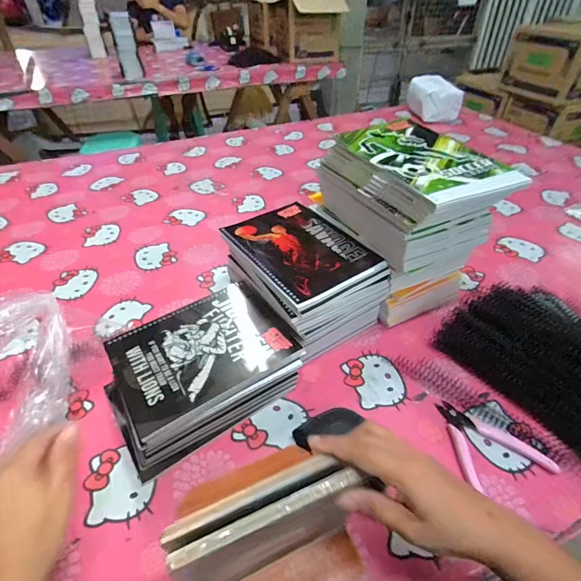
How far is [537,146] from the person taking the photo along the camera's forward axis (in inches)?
44.29

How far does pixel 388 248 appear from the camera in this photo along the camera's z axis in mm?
475

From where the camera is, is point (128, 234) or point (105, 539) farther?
point (128, 234)

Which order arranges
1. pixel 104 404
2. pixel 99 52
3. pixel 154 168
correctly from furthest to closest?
pixel 99 52, pixel 154 168, pixel 104 404

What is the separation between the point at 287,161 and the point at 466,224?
65.6cm

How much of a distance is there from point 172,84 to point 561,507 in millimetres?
2162

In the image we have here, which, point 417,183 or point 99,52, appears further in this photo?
point 99,52

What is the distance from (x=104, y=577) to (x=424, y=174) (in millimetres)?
526

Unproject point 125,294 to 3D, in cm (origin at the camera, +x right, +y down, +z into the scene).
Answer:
(-27.8, 0.6, 61.3)

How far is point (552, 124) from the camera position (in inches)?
74.10

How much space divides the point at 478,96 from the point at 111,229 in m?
2.482

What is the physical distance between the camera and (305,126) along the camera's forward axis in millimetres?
1276

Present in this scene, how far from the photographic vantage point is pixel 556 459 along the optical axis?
0.411 m

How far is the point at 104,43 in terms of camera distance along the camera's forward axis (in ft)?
7.053

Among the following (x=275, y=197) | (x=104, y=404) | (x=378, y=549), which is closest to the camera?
(x=378, y=549)

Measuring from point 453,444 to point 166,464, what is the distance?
321 mm

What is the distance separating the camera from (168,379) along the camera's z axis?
41.0 centimetres

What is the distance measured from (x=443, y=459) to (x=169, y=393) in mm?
311

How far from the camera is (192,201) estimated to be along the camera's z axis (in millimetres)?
851

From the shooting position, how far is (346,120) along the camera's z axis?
1.307m

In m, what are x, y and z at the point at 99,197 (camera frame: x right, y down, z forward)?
(-0.458, -0.224, 0.867)

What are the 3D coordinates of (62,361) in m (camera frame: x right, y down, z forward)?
(-0.252, 0.078, 0.402)
